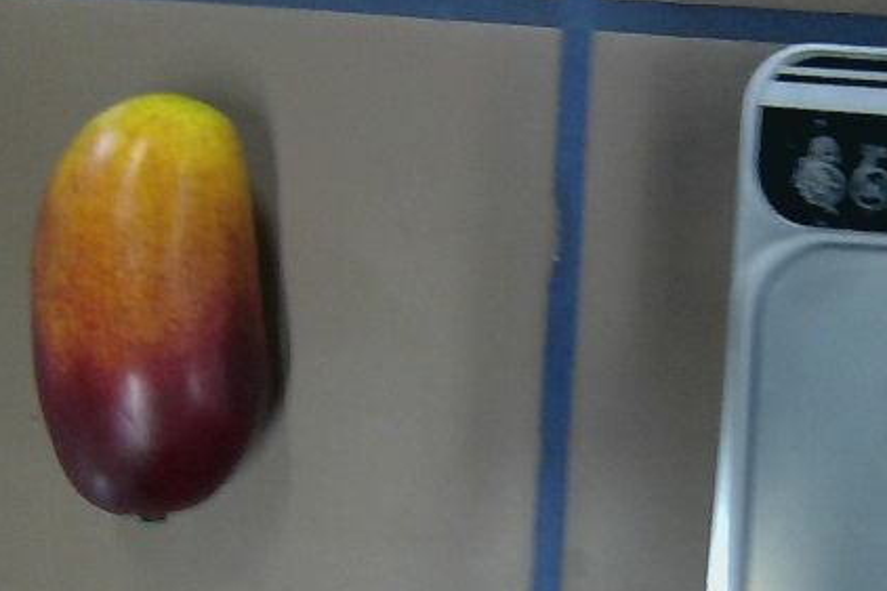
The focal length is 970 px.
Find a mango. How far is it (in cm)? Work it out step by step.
Pixel: (150, 339)
Endpoints: (122, 101), (169, 511)
Span in pixels = √((169 − 122)² + (511 − 101)²) = 413 px
True span ≈ 11.9 cm
Distance = focal length × true span / span in pixels = 970 × 11.9 / 413 = 27.9 cm
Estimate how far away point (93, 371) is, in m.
0.27
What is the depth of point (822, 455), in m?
0.28
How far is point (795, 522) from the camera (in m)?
0.29
